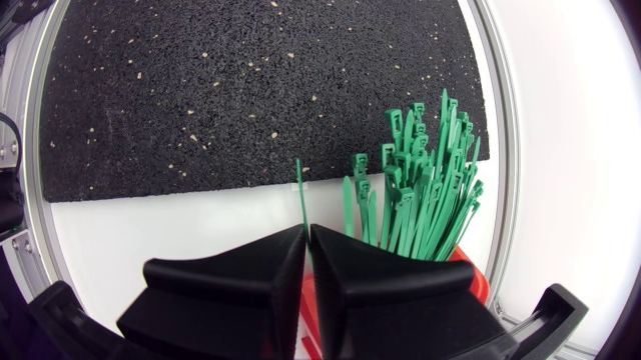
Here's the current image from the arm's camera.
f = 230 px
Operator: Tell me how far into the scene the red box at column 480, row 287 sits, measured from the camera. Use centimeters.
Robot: ~13.3 cm
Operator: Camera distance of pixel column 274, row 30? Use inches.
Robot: ~6.8 in
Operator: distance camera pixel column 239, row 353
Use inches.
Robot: ~1.0 in
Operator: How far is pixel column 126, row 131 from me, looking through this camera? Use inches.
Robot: ~5.4 in
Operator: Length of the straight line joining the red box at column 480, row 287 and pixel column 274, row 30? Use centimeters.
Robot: ~28.5 cm
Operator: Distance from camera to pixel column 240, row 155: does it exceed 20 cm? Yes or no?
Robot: no
